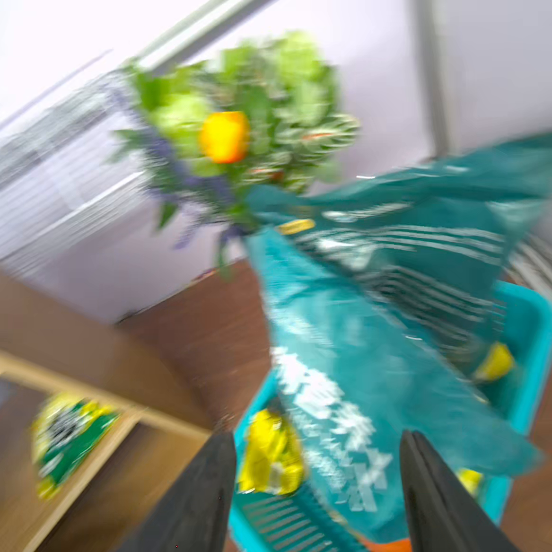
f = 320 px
To push the bag at pixel (378, 260) off the farther of the photo's left and right edges, which side of it do I poke, right or left?
Right
Which half of the photo would you search to find the part of the bag at pixel (378, 260), left or right?
Right
